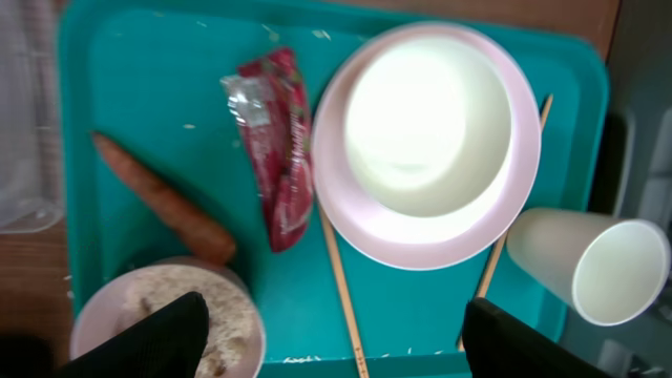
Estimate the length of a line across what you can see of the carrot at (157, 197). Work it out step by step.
Real span ≈ 12.0 cm
Edge pixels: (94, 143), (229, 258)
Apparent span = √((229 - 94)² + (258 - 143)²) = 177 px
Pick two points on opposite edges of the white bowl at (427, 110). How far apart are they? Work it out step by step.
Real span ≈ 12.0 cm
Edge pixels: (414, 215), (442, 34)
Apparent span = √((442 - 414)² + (215 - 34)²) = 183 px
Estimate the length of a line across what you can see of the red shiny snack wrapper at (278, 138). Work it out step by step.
Real span ≈ 12.4 cm
Edge pixels: (255, 59), (306, 228)
Apparent span = √((306 - 255)² + (228 - 59)²) = 177 px
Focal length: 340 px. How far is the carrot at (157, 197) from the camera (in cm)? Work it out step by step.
Depth = focal length · real span / apparent span = 340 · 12.0 / 177 = 23.1 cm
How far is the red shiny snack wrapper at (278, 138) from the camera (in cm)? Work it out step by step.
Depth = focal length · real span / apparent span = 340 · 12.4 / 177 = 23.8 cm
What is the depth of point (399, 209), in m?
0.238
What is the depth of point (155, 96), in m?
0.238
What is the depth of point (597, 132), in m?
0.290
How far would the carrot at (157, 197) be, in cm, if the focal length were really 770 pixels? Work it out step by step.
Depth = focal length · real span / apparent span = 770 · 12.0 / 177 = 52.2 cm
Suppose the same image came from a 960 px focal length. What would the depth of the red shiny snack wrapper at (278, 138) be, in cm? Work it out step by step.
Depth = focal length · real span / apparent span = 960 · 12.4 / 177 = 67.3 cm
